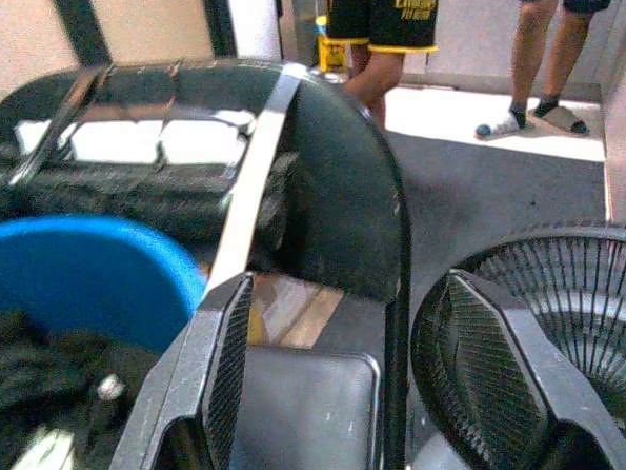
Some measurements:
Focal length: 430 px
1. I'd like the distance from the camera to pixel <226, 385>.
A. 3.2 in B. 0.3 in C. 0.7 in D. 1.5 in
A. 3.2 in
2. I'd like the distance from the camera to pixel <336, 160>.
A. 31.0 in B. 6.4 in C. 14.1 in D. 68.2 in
C. 14.1 in
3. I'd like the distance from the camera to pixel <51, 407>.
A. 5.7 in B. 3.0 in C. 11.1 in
C. 11.1 in
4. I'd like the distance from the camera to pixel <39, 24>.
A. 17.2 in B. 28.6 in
B. 28.6 in
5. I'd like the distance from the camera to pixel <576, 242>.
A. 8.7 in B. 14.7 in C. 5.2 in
B. 14.7 in
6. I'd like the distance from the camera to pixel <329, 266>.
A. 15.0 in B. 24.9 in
A. 15.0 in
